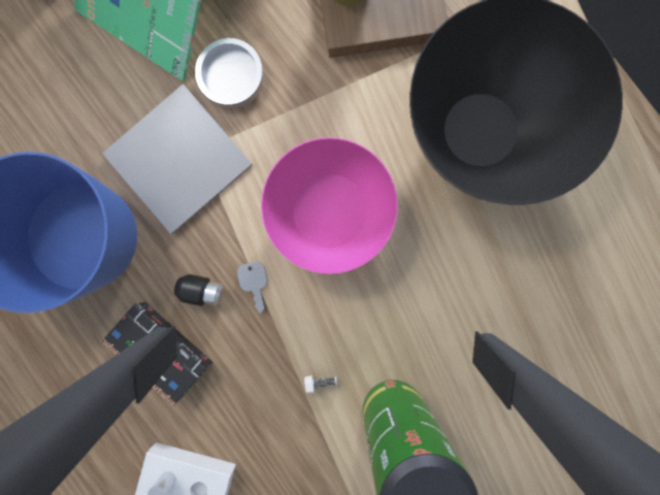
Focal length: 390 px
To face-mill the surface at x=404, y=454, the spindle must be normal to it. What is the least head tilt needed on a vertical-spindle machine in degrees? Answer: 89 deg
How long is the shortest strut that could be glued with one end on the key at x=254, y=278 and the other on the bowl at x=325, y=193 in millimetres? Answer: 33mm
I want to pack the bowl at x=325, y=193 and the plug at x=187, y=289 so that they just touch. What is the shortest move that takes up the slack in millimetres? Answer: 64mm
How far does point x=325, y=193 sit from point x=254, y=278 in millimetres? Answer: 96mm
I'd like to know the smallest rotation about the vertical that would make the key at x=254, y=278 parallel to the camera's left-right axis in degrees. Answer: 77 deg
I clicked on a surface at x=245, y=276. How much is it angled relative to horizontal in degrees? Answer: 0 deg
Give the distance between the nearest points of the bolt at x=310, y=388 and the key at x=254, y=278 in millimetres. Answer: 66mm
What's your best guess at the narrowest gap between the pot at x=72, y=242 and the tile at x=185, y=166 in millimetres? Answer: 13mm
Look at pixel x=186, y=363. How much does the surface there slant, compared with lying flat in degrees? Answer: 0 deg
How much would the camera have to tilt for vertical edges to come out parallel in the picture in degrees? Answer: 88 deg
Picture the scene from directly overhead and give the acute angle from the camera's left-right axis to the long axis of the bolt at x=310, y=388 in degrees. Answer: 9 deg
